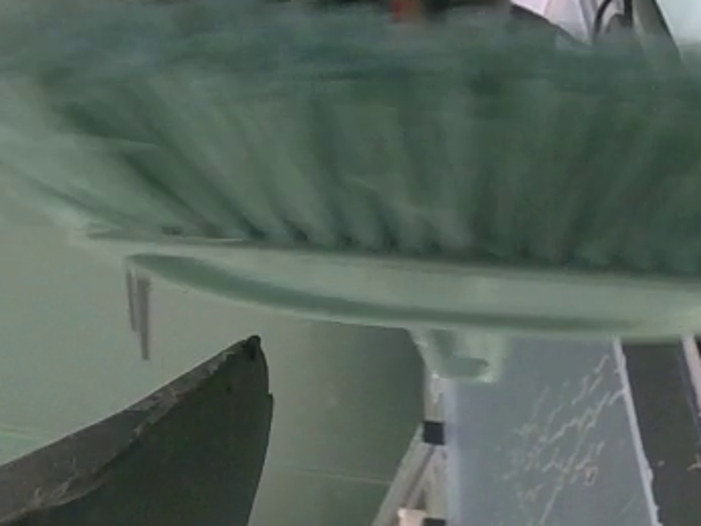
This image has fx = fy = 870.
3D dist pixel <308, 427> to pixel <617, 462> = 151.5 centimeters
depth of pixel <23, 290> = 170.8 centimeters
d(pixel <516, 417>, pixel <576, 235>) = 66.9 centimeters
